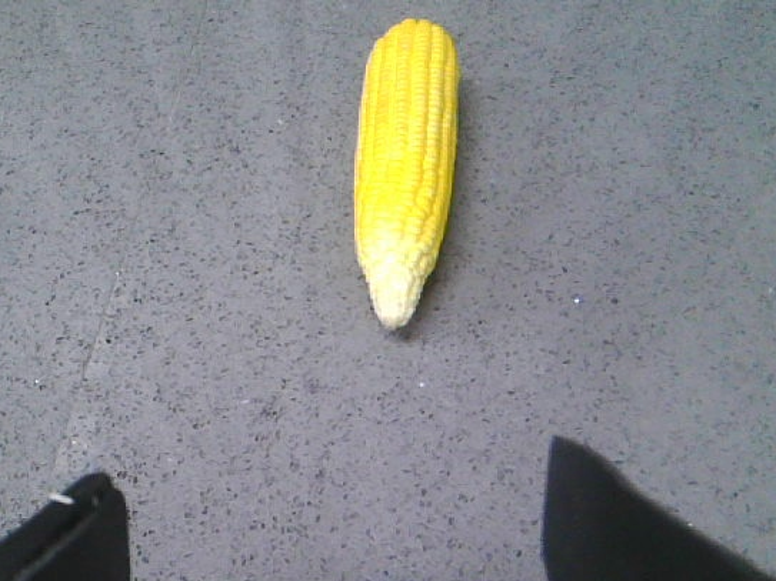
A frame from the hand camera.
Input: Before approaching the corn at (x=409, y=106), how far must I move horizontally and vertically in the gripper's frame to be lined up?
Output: right: 0.035 m / up: 0.051 m
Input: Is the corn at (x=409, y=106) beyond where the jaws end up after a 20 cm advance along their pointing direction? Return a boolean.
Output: true
